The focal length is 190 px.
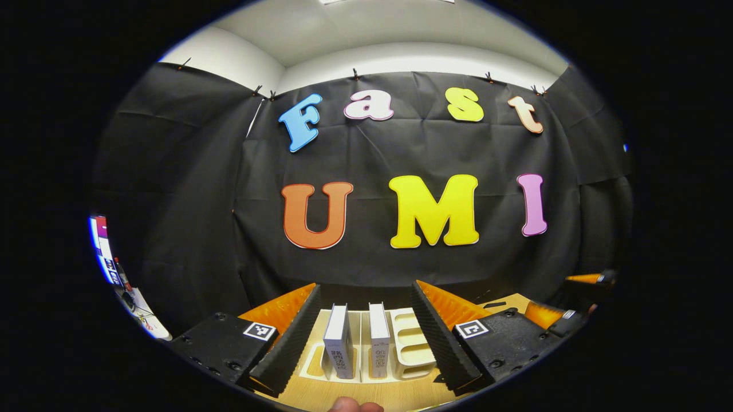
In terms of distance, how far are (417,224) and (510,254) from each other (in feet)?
1.399

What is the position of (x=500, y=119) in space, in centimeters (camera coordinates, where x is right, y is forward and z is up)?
(58.7, 53.8, 44.0)

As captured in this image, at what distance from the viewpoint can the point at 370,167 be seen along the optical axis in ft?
1.990

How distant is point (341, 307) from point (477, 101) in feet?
3.179

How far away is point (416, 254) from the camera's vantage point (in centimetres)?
57.1

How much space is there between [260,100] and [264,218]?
0.716m

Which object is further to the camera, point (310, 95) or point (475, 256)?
point (310, 95)

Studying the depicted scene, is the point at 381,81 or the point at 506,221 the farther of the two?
the point at 381,81

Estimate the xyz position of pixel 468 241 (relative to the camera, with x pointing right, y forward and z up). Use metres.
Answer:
(0.355, 0.550, -0.129)

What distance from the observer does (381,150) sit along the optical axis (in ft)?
1.976

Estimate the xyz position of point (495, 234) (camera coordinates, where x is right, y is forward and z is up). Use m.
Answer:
(0.480, 0.543, -0.108)

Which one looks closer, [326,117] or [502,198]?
[502,198]

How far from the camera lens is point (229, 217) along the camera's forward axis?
1.916 feet

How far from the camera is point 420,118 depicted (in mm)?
588

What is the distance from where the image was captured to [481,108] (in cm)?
54.5

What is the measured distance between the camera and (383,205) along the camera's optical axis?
1.933ft

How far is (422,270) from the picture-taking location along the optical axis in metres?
0.568

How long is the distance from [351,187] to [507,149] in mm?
658

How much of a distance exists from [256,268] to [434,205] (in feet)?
2.425

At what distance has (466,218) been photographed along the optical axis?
1.809 ft

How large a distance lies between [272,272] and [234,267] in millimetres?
175
